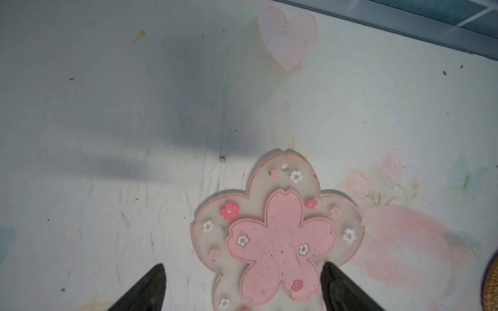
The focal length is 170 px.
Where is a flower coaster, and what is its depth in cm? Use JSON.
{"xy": [267, 235], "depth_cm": 15.5}
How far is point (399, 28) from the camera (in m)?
0.170
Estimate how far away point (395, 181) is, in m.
0.171
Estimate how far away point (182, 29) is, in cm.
13.6
